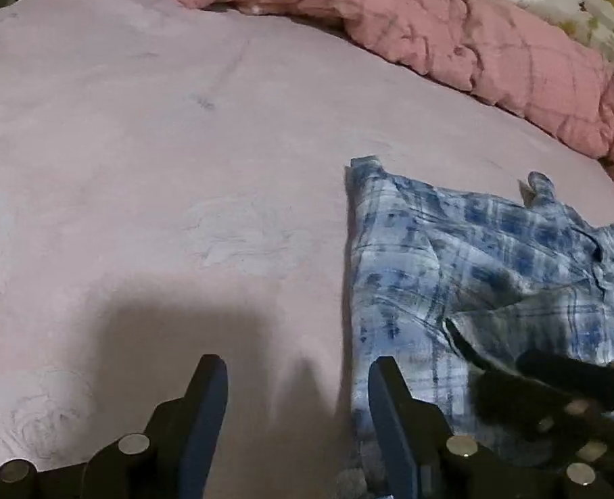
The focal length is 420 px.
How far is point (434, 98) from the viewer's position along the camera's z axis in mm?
538

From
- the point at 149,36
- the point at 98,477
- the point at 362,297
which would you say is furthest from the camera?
the point at 149,36

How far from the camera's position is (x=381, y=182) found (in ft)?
0.893

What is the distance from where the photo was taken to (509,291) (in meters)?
0.257

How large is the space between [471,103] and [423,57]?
0.105m

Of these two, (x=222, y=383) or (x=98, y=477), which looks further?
(x=222, y=383)

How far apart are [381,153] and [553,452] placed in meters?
0.299

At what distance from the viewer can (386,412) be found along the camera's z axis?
0.318 ft

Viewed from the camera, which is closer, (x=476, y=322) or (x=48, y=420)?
(x=48, y=420)

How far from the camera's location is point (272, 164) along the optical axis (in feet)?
0.960

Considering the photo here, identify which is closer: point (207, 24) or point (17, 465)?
point (17, 465)

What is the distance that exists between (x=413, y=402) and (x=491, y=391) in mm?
72

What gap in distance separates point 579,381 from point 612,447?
67 millimetres

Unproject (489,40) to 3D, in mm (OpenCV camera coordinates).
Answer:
(301, -344, 574)

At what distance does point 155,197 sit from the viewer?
23.2cm

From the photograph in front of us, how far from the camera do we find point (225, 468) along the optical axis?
0.476 feet

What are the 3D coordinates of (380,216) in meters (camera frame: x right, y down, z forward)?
(0.045, -0.020, 0.252)

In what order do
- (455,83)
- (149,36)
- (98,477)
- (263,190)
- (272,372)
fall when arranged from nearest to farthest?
(98,477) → (272,372) → (263,190) → (149,36) → (455,83)

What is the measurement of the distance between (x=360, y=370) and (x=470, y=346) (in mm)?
59

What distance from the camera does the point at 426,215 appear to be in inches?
12.19

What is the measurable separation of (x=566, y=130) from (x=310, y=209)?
25.21 inches

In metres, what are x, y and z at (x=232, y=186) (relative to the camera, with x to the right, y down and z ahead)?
(-0.047, -0.040, 0.260)

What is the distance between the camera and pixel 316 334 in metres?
0.206
